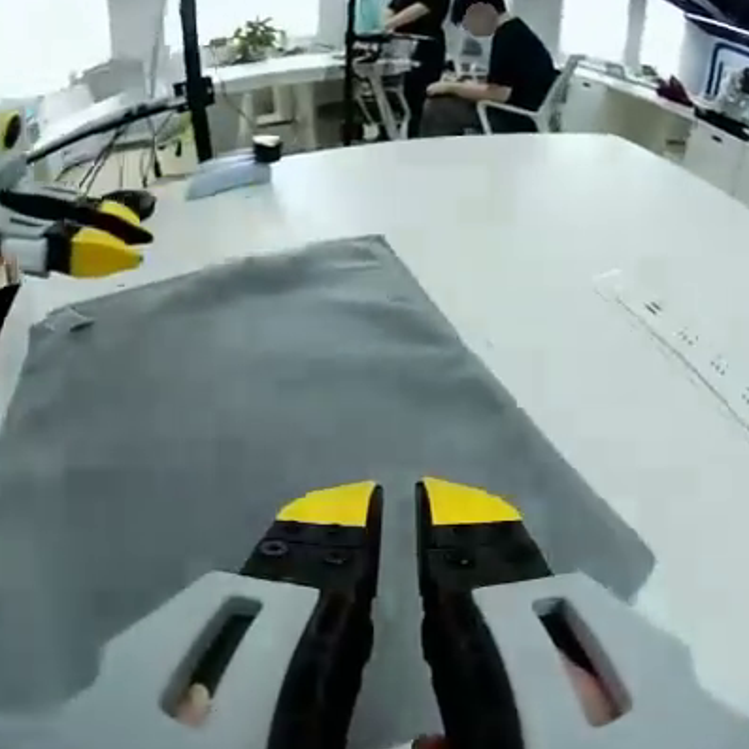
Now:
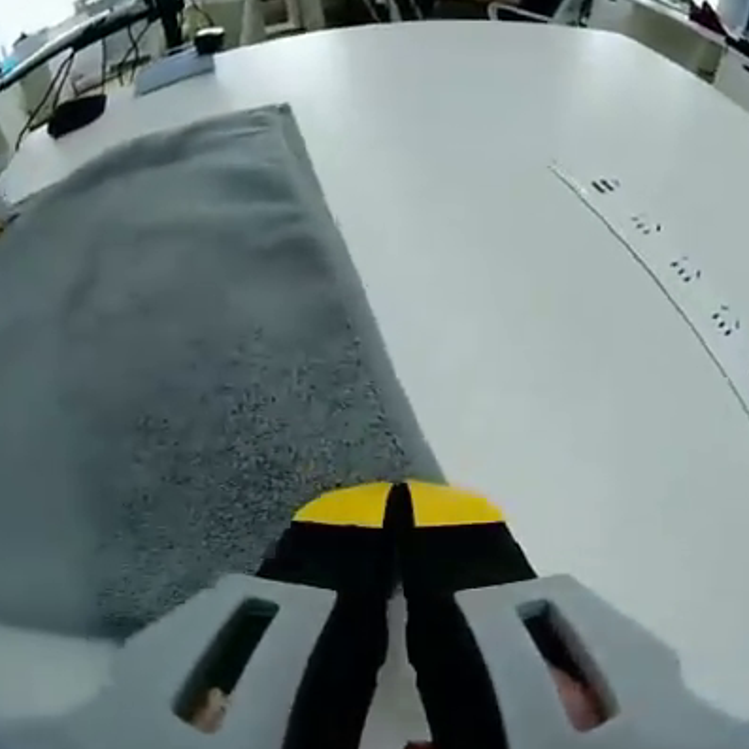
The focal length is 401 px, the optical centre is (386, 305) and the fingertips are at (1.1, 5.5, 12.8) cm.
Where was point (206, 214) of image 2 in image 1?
[353, 354]
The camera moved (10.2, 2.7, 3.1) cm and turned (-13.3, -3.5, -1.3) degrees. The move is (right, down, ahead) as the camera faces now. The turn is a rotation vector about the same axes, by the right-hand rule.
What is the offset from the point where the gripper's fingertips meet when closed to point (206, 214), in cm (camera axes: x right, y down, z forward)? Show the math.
Same point in image 1: (353, 354)
Lens distortion: too large to triangulate
Depth ≈ 22.2 cm
Right of the camera ≈ -11.0 cm
Down from the camera ≈ -5.6 cm
Offset = (right, down, depth) - fingertips = (-11.0, -5.6, 22.2) - (1.1, 5.5, 12.8) = (-12.1, -11.1, 9.4) cm
Would closing now pinch that exact spot? no
